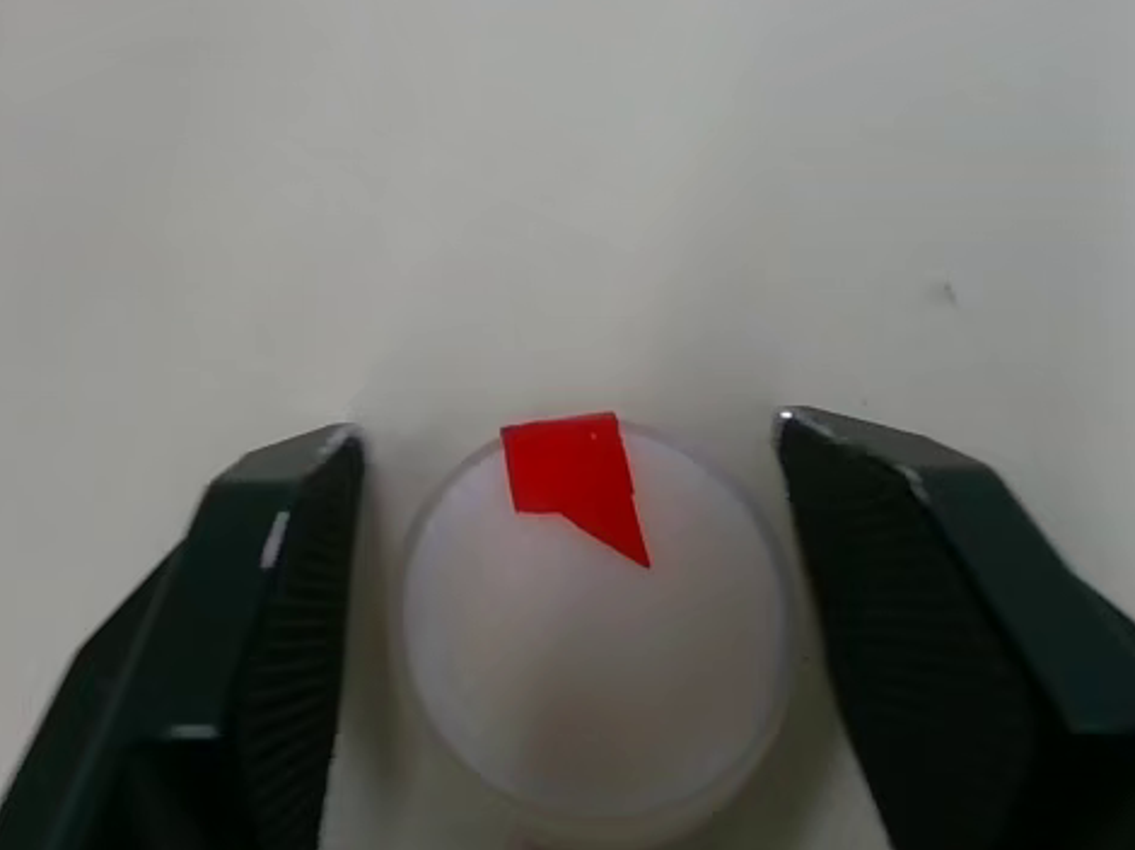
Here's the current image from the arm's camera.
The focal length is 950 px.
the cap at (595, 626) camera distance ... 8.8 centimeters
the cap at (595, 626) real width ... 3.9 centimeters
